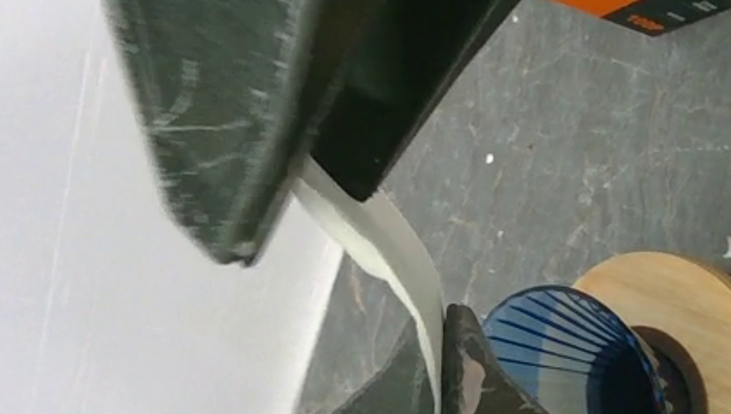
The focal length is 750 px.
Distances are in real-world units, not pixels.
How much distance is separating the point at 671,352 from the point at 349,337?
0.43 meters

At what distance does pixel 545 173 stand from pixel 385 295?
0.21 m

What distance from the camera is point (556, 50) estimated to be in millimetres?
475

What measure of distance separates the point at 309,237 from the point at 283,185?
615mm

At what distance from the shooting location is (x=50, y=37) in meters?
0.55

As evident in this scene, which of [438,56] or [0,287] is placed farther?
[0,287]

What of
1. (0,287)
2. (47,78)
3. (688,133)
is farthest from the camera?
(0,287)

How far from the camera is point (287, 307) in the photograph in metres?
0.74

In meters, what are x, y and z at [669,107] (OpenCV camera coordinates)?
(0.166, -0.054, 0.392)

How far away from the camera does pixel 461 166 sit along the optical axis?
1.822 ft

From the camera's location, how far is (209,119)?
94mm

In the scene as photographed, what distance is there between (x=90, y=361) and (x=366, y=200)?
2.006 feet

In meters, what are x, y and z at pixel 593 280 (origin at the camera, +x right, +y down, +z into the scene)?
(0.097, 0.031, 0.308)

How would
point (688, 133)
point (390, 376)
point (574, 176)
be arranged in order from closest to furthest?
1. point (390, 376)
2. point (688, 133)
3. point (574, 176)

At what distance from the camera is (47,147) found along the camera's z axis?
0.59 meters

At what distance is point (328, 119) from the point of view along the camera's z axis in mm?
133

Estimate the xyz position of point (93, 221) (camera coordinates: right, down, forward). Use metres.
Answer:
(-0.215, 0.012, 0.626)

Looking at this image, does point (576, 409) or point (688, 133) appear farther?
point (688, 133)

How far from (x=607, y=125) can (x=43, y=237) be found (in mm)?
440

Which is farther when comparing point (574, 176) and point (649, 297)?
point (574, 176)

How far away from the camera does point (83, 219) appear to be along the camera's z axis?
0.62 metres

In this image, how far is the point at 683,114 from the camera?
0.38m
